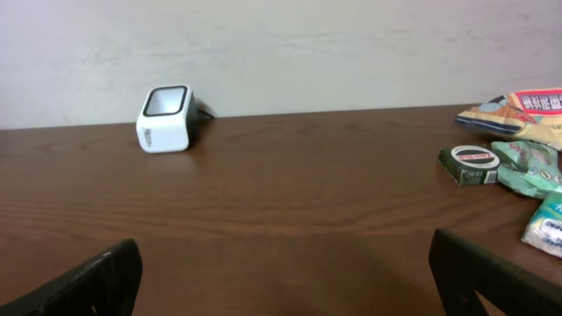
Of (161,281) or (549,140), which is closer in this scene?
(161,281)

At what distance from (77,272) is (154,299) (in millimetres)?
234

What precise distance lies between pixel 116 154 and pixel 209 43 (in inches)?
10.79

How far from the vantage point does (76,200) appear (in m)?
0.413

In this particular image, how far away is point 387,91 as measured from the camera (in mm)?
587

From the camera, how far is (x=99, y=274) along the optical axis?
74mm

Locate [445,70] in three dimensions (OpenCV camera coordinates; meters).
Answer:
(0.331, -0.171, 0.560)

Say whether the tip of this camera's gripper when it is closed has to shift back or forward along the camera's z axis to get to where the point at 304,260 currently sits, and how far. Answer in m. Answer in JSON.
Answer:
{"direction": "forward", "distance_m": 0.199}

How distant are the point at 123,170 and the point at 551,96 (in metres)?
0.704

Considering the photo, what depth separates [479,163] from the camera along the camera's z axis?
14.65 inches

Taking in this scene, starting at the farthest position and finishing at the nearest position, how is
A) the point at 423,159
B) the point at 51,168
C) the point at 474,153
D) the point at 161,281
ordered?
1. the point at 51,168
2. the point at 423,159
3. the point at 474,153
4. the point at 161,281

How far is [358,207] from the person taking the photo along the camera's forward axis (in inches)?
13.96

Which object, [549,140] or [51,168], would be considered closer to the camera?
[549,140]

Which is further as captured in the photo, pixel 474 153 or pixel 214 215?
pixel 474 153

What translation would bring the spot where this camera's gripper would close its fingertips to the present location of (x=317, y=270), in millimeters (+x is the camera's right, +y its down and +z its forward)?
(39, 78, 186)

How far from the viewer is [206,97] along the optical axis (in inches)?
24.14

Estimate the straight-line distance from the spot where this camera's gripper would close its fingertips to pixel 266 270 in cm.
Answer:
20.8

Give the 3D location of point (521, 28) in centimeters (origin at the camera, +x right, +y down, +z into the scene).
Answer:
(44.6, -23.6, 51.9)

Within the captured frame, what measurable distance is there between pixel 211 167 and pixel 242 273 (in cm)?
21.4

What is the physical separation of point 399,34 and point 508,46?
0.688 feet

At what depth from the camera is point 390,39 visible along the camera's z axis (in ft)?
1.754

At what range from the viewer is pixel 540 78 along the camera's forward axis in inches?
22.08

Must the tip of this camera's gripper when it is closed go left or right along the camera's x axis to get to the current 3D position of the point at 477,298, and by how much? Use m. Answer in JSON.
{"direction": "right", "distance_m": 0.057}

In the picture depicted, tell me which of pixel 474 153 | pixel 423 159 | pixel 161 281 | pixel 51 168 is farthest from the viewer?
pixel 51 168

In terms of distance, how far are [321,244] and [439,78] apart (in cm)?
45.5

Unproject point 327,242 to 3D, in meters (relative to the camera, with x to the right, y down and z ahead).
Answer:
(0.054, 0.094, 0.311)

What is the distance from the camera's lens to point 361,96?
594 millimetres
